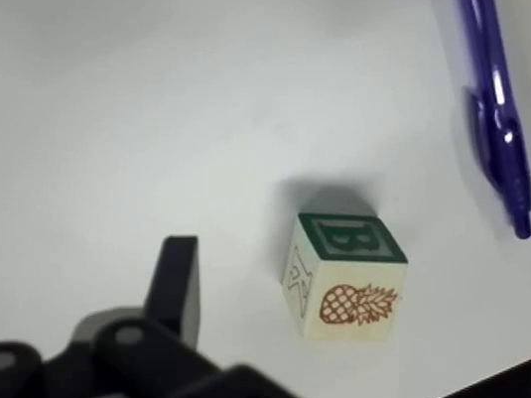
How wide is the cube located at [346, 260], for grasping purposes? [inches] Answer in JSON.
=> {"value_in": 1.6}
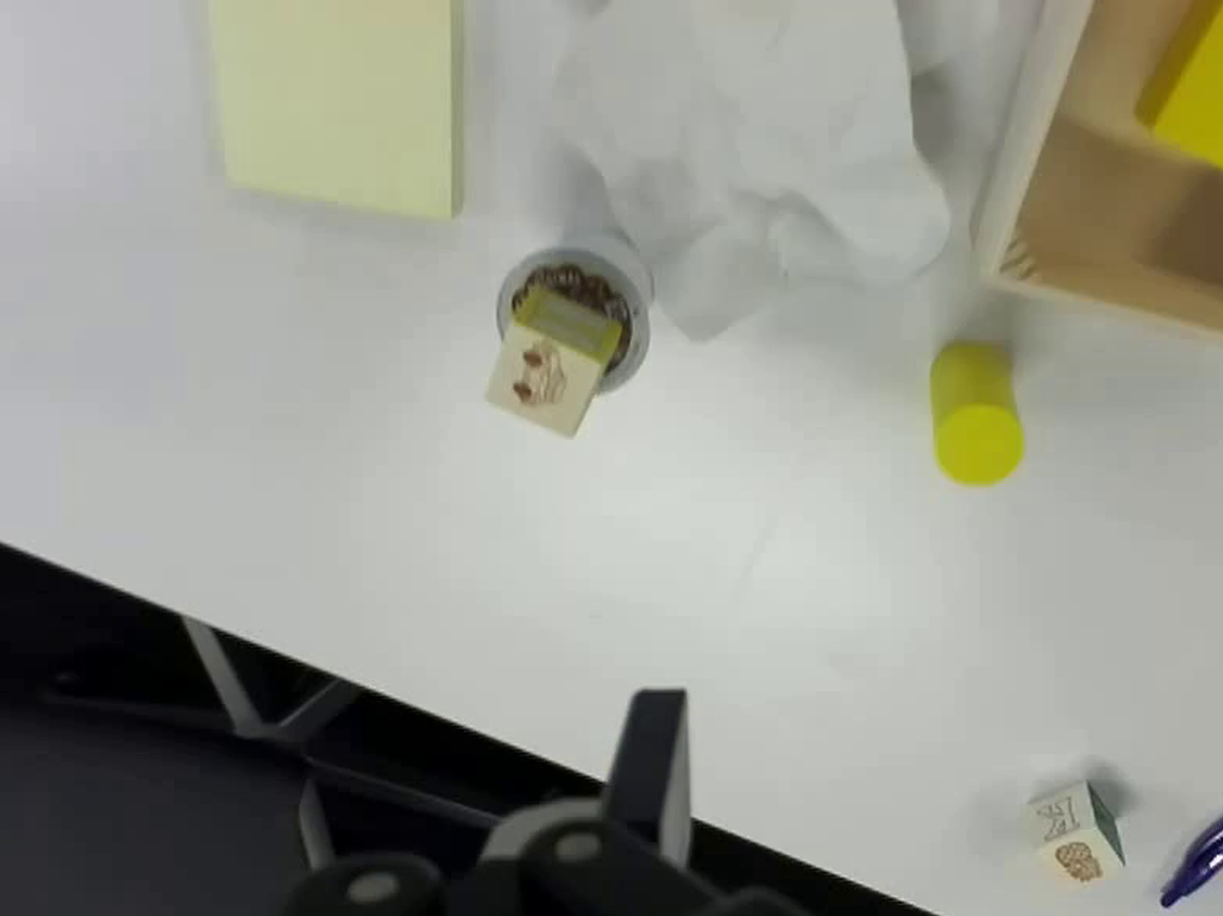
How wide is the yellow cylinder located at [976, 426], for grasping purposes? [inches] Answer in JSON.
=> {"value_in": 1.0}
